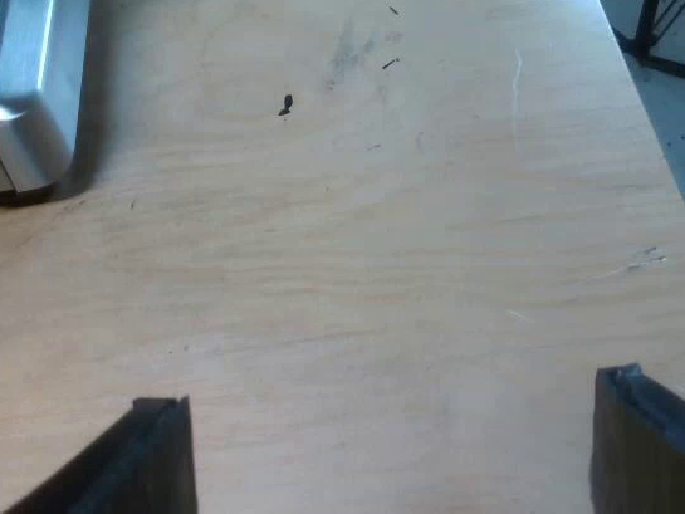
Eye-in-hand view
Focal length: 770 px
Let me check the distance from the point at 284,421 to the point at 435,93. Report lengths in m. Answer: Straight line: 0.175 metres.
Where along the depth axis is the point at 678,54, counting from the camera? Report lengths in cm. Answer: About 129.5 centimetres from the camera.
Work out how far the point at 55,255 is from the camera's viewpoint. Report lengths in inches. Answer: Looks like 13.9 inches.
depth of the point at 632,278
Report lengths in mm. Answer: It's roughly 306 millimetres from the lens.
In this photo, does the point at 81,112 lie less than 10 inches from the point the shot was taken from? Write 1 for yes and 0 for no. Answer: 0
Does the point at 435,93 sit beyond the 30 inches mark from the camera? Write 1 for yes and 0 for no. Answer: 0
